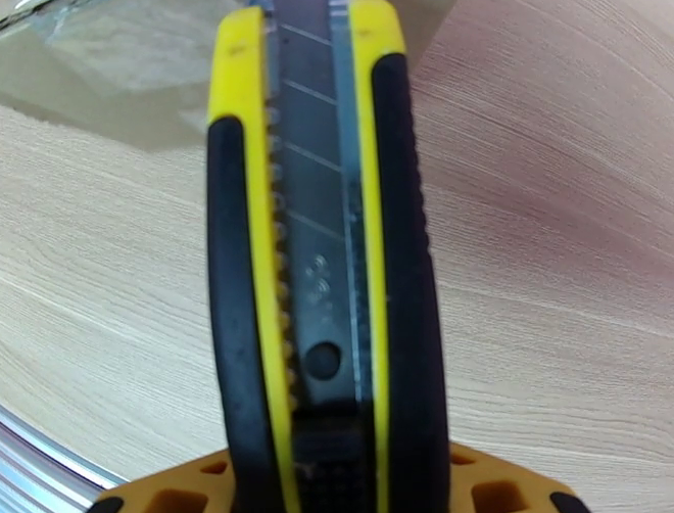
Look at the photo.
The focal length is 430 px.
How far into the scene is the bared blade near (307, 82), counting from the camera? 6.4 cm.
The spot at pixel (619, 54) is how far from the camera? 22.4 cm.
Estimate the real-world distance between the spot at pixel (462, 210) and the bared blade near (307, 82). 17.8 cm.
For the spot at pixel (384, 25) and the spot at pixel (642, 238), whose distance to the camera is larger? The spot at pixel (642, 238).
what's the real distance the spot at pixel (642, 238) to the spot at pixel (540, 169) 9.5 cm.
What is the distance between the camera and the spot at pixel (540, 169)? 22.7 cm.
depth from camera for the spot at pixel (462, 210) 22.7 cm.
